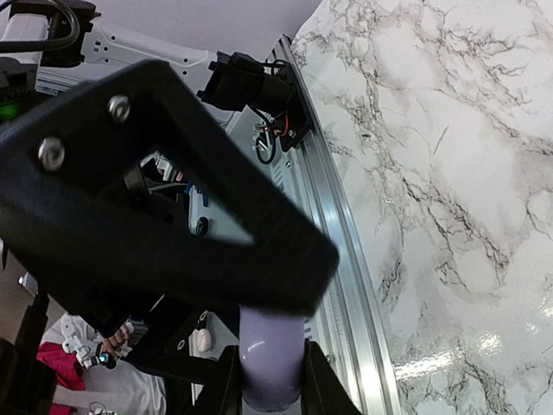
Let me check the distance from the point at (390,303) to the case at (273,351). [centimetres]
19.6 cm
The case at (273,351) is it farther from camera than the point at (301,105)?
no
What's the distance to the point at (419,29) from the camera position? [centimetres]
26.0 cm
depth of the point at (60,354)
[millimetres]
698 mm
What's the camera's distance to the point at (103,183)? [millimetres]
64 mm
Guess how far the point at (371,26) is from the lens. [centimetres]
33.3 cm
